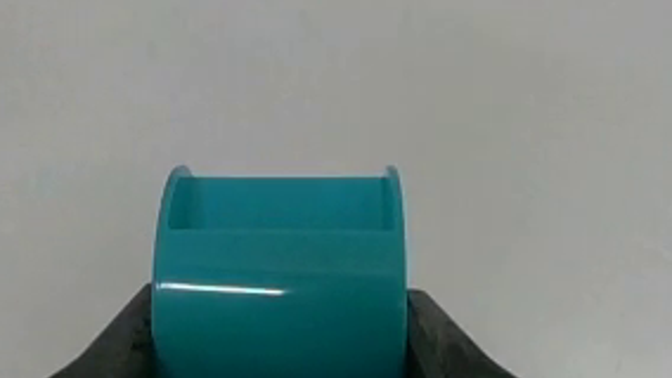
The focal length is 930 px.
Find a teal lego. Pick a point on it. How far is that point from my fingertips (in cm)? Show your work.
Where the fingertips would meet: at (283, 313), depth ≈ 14.9 cm
Teal lego: at (275, 268), depth ≈ 11.8 cm
Forward = object depth - fingertip depth = 11.8 - 14.9 = -3.1 cm
Right of the fingertips ≈ -0.1 cm
Down from the fingertips ≈ -1.0 cm
Distance = sqrt(forward^2 + right^2 + down^2) = sqrt((-3.1)^2 + (-0.1)^2 + (-1.0)^2) = 3.3 cm
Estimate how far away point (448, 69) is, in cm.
28.6
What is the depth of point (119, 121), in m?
0.31
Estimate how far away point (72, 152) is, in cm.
30.9
